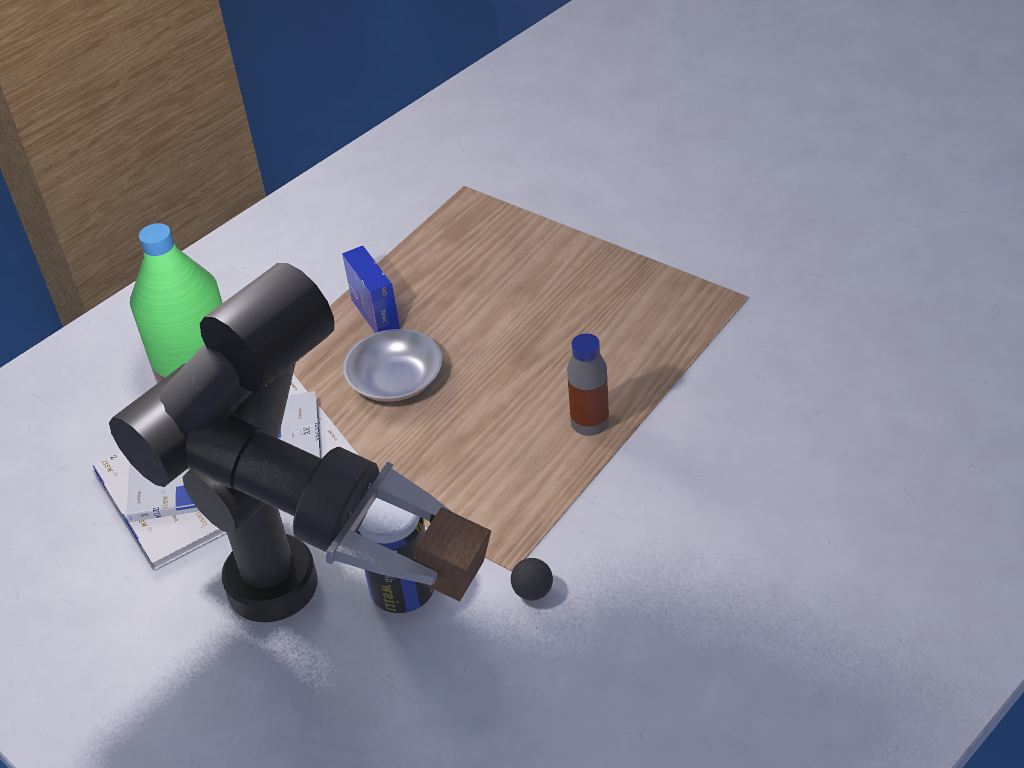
What is the depth value of the box located at (370, 290) in feet?
Approx. 5.7 feet.

How long would a straight line from the cube located at (453, 551) to the bowl located at (392, 364) be in feet?
Approx. 2.0 feet.

Is the bowl located at (392, 364) at less than 11 feet from the camera? Answer yes or no.
Yes.

The cube located at (453, 551) is it farther from camera than the ball located at (531, 579)? Answer yes or no.
No.

Which has more distance from the camera: the surface at (244, 318) or the surface at (228, 293)?
The surface at (228, 293).

Is the surface at (798, 422) set back farther from the camera than the surface at (597, 49)? Answer yes or no.
No.

Depth comparison between the surface at (227, 472) and the surface at (648, 326): which is farther?
The surface at (648, 326).

